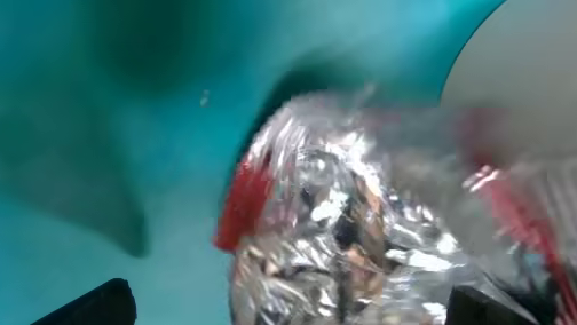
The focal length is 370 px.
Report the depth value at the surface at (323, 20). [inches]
3.5 in
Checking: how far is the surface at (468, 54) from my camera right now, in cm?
9.7 cm
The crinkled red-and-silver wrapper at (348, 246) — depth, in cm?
9.4 cm
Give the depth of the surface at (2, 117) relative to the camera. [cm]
8.7 cm
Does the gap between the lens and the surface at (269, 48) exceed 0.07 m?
yes
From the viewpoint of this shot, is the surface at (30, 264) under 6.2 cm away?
no
